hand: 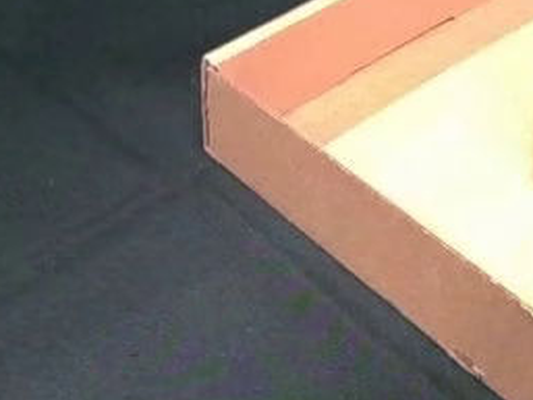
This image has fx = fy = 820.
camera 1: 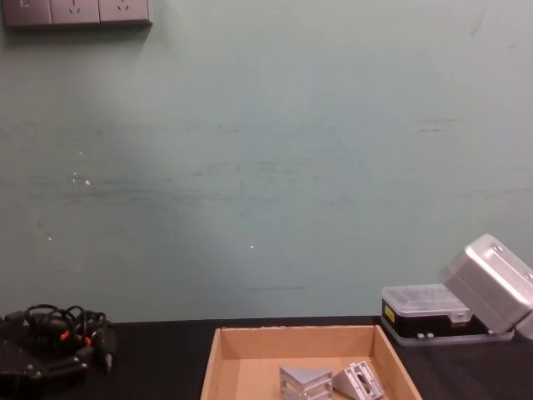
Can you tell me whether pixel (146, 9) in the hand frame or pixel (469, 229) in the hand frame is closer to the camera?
Pixel (469, 229) in the hand frame

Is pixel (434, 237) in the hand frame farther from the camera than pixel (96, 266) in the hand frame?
Nope

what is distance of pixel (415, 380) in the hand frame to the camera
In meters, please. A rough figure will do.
0.24 meters

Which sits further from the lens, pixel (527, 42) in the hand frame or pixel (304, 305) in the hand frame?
Pixel (527, 42) in the hand frame

